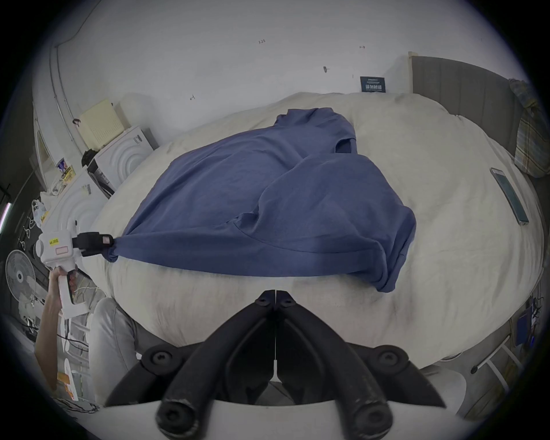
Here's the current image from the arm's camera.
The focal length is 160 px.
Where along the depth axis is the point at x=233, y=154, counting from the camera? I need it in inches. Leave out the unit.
15.1

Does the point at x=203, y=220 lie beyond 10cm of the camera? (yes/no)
yes

